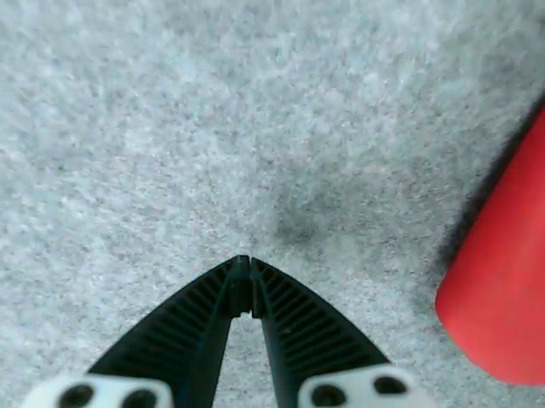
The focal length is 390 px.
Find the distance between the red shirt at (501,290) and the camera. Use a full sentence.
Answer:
From where the picture was taken, the red shirt at (501,290) is about 4.9 inches away.
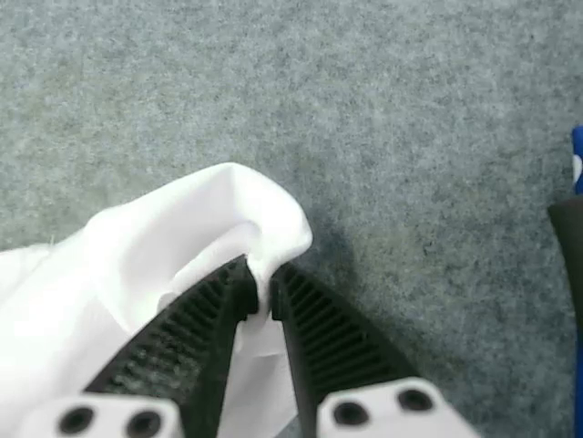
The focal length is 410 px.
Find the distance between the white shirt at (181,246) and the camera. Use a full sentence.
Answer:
From where the picture was taken, the white shirt at (181,246) is about 5.4 inches away.
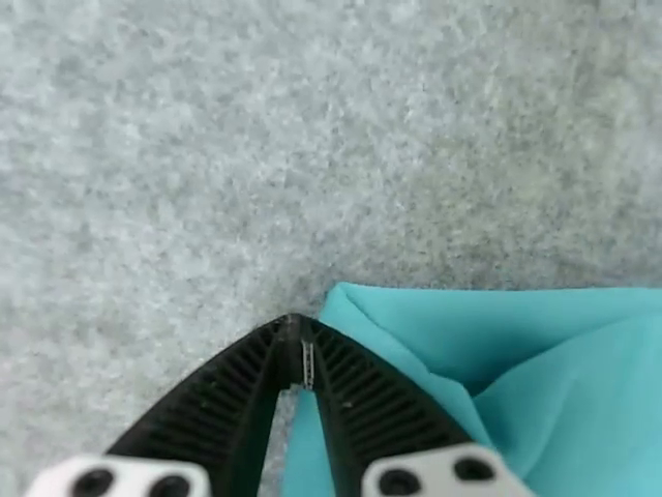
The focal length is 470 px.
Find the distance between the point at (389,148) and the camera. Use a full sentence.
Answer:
From where the picture was taken, the point at (389,148) is about 4.8 inches away.
